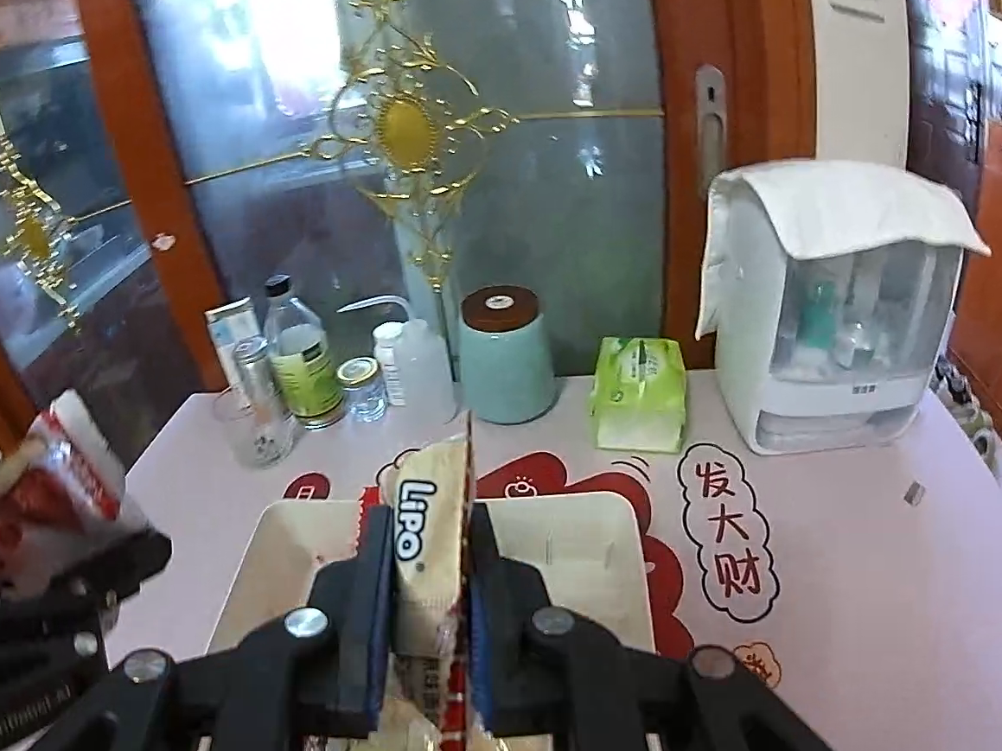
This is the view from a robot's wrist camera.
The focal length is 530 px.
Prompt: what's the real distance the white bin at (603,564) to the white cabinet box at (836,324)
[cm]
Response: About 32.5 cm

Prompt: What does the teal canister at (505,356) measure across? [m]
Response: About 0.101 m

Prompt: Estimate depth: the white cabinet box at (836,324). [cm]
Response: About 39.6 cm

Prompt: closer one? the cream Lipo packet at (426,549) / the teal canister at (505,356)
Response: The cream Lipo packet

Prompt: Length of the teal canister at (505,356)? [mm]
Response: About 160 mm

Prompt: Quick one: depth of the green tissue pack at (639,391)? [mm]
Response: About 513 mm

